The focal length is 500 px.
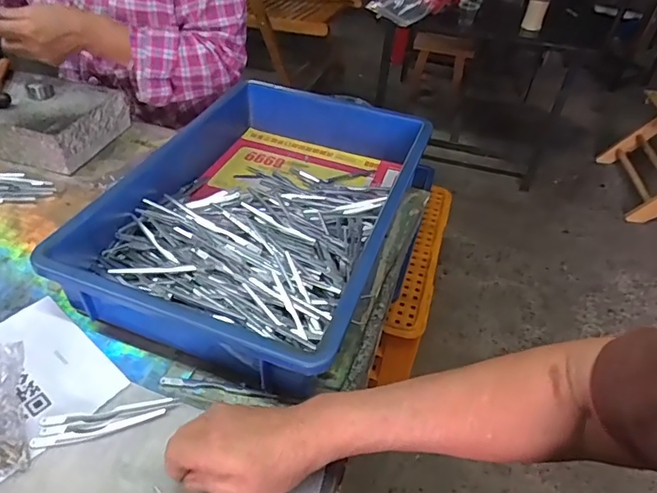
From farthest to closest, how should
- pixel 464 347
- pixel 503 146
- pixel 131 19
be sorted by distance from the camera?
1. pixel 503 146
2. pixel 464 347
3. pixel 131 19

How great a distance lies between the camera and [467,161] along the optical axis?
163.9 cm

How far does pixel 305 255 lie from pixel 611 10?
197.0cm

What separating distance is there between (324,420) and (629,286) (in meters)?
1.190

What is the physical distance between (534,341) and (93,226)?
999 millimetres

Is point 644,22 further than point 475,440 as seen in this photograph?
Yes

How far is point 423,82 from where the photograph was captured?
211.3 cm

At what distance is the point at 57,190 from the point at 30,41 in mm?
203

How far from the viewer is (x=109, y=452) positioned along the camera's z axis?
38.9cm

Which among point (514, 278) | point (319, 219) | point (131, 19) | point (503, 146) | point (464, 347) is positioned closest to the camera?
point (319, 219)

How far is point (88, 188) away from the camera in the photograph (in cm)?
62.9

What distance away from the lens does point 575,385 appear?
1.066ft

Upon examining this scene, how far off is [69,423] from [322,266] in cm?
26.6

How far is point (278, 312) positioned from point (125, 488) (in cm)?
18.5

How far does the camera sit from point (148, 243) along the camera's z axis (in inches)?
20.55

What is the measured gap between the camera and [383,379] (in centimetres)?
92.4

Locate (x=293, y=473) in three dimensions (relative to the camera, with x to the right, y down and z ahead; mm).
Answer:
(-24, 152, 335)

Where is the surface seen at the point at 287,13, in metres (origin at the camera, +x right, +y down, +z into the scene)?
(-0.145, -0.806, 1.733)

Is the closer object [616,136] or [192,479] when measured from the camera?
[192,479]

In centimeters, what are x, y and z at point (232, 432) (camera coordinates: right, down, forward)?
(-6.5, 12.6, 33.8)

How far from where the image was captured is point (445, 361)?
114.9 cm

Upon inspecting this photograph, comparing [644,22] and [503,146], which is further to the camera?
[644,22]

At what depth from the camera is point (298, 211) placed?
1.935ft
